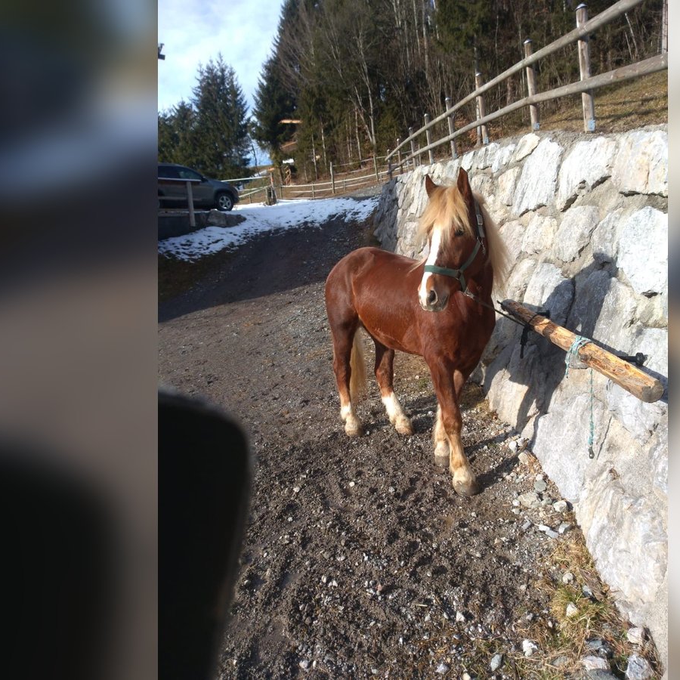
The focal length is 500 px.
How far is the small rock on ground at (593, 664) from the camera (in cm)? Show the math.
Endpoints: (581, 663), (608, 662)
Actual span: about 9.9 cm
Span in the image = sqrt((608 - 581)^2 + (663 - 662)^2) = 27 px
Depth = focal length * actual span / span in the image = 500 * 9.9 / 27 = 183.3 cm
